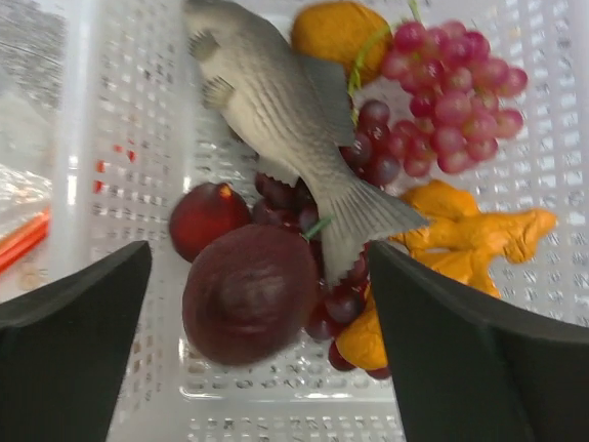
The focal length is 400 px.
**Question:** Suppose the white perforated basket at x=130, y=90 doesn't move. Would the gripper need to move left to come in line with it? (yes/no)
**Answer:** yes

**Question:** The white perforated basket at x=130, y=90 is the destination. Which way should the grey fish at x=280, y=97 be pushed: left or right?
**Answer:** left

